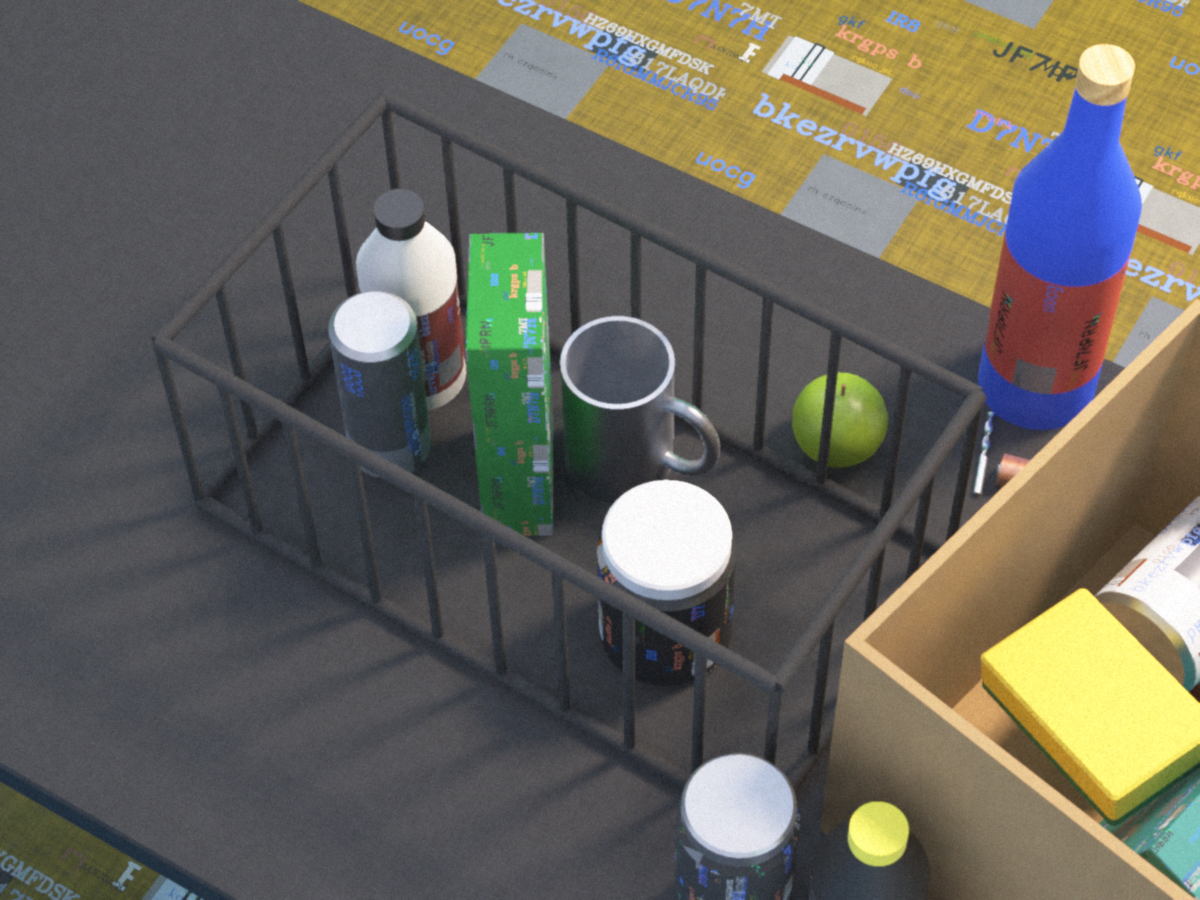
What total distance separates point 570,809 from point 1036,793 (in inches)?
13.19

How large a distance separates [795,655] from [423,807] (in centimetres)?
27.4

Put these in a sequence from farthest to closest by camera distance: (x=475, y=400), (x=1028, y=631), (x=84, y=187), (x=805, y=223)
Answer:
1. (x=805, y=223)
2. (x=84, y=187)
3. (x=475, y=400)
4. (x=1028, y=631)

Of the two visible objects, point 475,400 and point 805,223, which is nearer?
point 475,400

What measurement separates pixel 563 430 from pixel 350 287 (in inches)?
6.55

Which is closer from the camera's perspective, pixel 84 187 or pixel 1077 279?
pixel 1077 279

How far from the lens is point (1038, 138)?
2.65 metres

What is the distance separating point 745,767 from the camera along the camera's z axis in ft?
4.39

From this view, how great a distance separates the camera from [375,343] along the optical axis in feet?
4.92

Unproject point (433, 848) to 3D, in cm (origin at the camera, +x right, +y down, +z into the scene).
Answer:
(-9.7, 23.1, 146.3)

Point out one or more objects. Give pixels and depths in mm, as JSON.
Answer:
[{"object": "box", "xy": [511, 379], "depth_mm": 1442}, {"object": "bottle", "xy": [1064, 257], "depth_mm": 1476}]

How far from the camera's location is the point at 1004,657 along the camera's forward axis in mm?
1359

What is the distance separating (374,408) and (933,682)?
1.238ft

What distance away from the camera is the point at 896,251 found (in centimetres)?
257.2

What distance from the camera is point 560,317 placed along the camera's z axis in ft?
5.50

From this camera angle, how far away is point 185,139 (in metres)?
1.77

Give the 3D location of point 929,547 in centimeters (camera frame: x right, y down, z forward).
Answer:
(20.4, 6.0, 156.4)

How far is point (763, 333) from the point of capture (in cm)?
149.9
